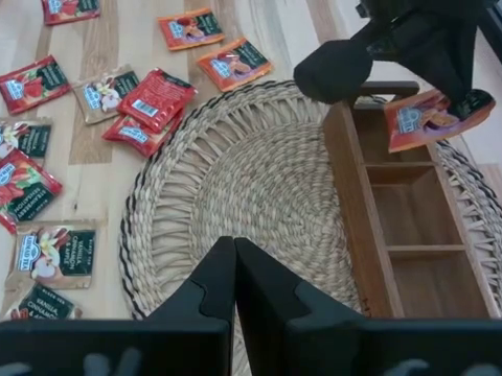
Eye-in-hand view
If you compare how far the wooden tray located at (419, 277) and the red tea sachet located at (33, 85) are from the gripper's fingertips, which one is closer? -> wooden tray
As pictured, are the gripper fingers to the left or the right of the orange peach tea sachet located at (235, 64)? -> left
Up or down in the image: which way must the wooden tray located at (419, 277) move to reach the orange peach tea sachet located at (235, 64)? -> up
